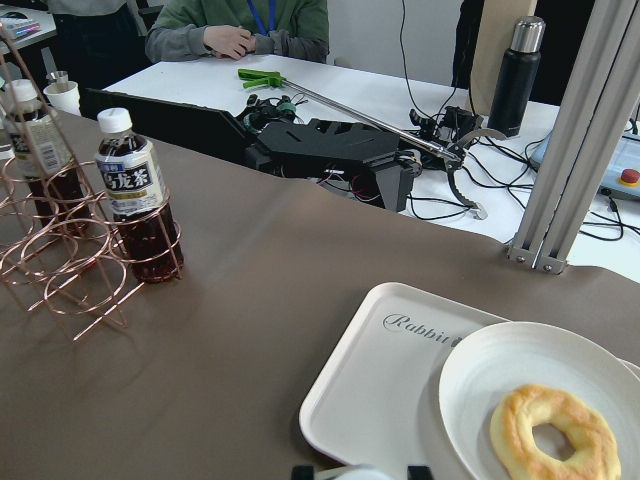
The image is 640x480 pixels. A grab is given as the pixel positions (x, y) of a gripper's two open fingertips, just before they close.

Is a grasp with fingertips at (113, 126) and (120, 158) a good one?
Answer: Yes

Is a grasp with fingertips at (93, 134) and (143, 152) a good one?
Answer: Yes

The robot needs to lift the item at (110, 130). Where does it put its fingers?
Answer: [[88, 139], [155, 136]]

